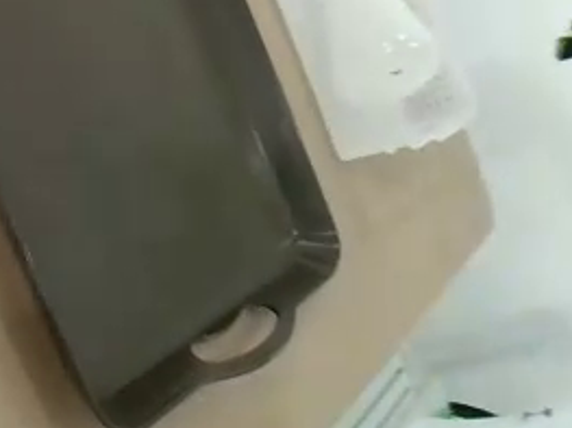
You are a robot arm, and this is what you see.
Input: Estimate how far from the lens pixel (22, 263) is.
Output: about 0.37 m
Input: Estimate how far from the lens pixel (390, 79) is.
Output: about 0.67 m
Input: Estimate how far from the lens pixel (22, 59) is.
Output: about 0.42 m
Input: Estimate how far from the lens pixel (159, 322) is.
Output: about 0.46 m
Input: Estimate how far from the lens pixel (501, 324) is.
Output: about 1.85 m
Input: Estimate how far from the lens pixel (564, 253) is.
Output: about 1.73 m
